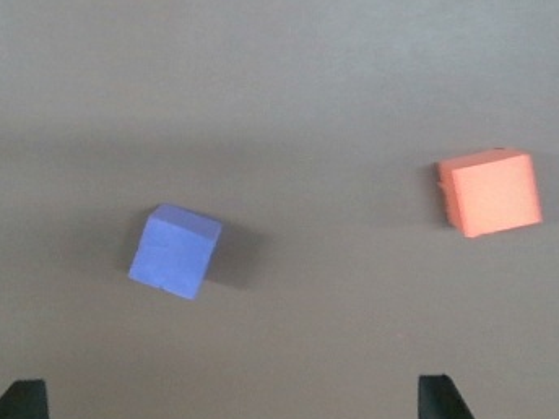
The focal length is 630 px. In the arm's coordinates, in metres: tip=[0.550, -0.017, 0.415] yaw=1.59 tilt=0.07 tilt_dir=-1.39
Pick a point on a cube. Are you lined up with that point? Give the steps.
Cube: at (177, 244)
Spot straight below the gripper: (293, 163)
Offset right in the picture ≈ -0.097 m
Offset up in the picture ≈ -0.061 m
Picture right, in the arm's axes = (cos(yaw), sin(yaw)) = (cos(1.59), sin(1.59)) = (-0.019, 1.000)
Picture up, in the arm's axes = (-sin(yaw), cos(yaw)) = (-1.000, -0.019)
Move = offset right × picture right + offset up × picture up = -0.097 × (-0.019, 1.000) + (-0.061) × (-1.000, -0.019) = (0.063, -0.096) m
Target = tip + move = (0.550, -0.017) + (0.063, -0.096) = (0.613, -0.113) m
Distance to move = √(0.063² + (-0.096)²) = 0.115 m
Lined up (within 0.02 m)? 0.115 ≥ 0.02, so no
